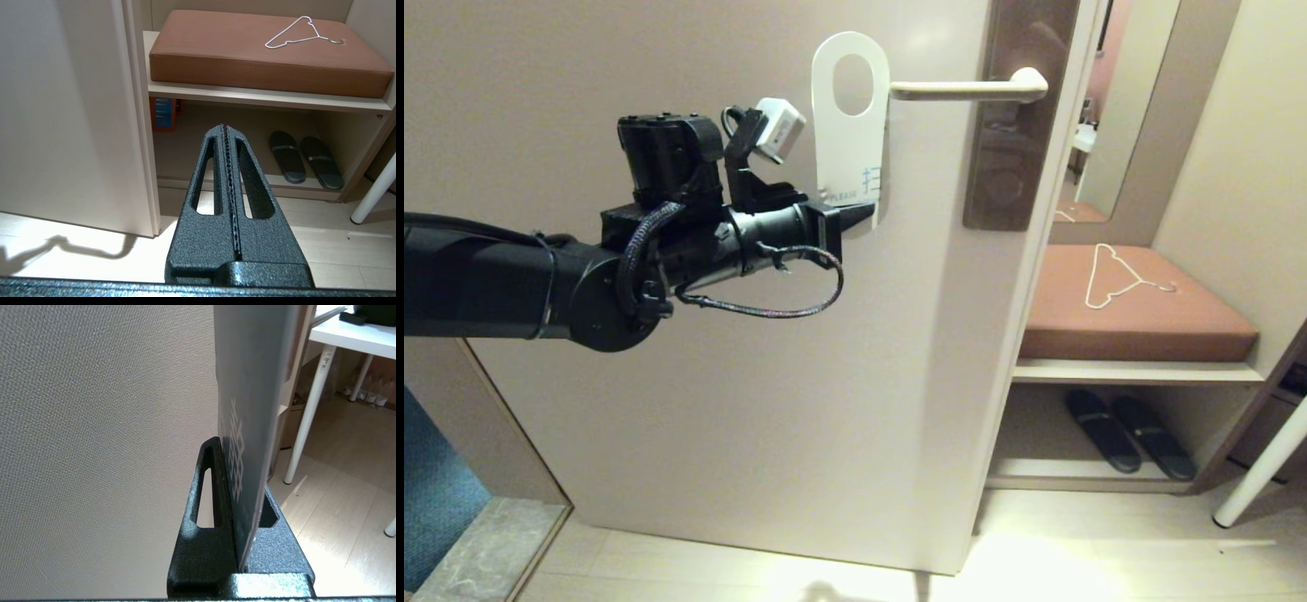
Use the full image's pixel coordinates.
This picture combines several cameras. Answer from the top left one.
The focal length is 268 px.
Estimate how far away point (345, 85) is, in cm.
75.5
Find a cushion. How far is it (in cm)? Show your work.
Position in the image: (262, 53)
Opposite edges: (154, 43), (386, 61)
Size in the image = √((386 - 154)² + (61 - 43)²) = 233 px
Physical size ≈ 66.5 cm
Distance = focal length · physical size / size in the image = 268 · 66.5 / 233 = 76.5 cm
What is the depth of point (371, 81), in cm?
74.2
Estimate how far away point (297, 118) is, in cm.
125.7
